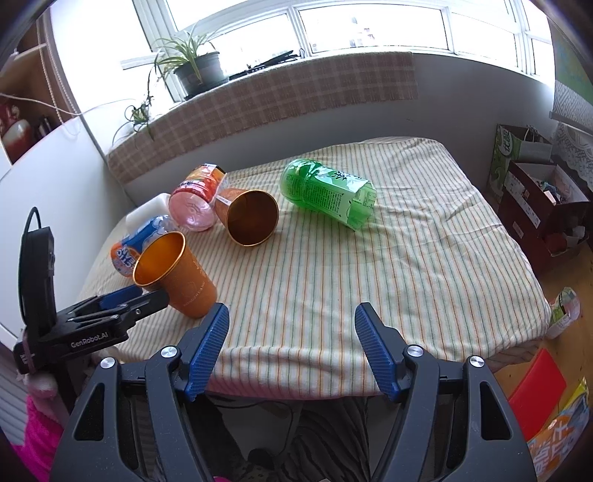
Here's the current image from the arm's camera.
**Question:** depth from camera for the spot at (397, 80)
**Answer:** about 37.6 cm

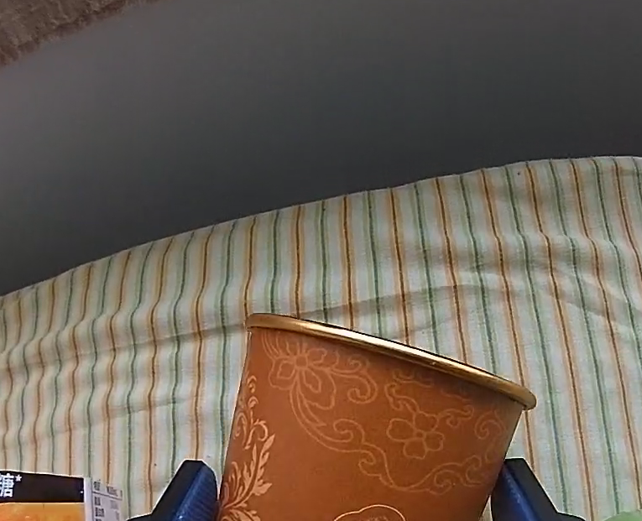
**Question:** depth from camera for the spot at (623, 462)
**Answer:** about 13.9 cm

